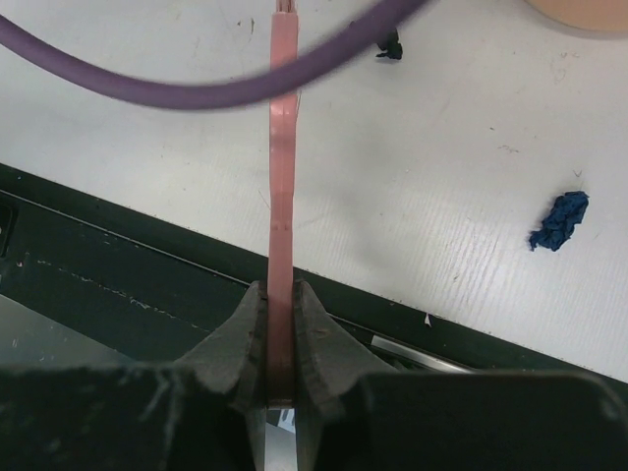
Input: Is the surface at <360, 233> nearer the camera than the surface at <48, 164> is? Return a boolean.
Output: True
Input: distance from camera to the surface at <133, 260> in inches? Tell me briefly.
Output: Looks like 19.1 in.
Input: between the surface at <222, 349> and the surface at <322, 128> which is further from camera
Tell me briefly.
Output: The surface at <322, 128> is further.
Input: For this image, is the surface at <329, 32> less than 8.2 in away from the camera? Return a boolean.
Output: False
Input: How far off is the surface at <360, 233> from the surface at <322, 128> in inches? Tell me briefly.
Output: Close to 4.5 in.
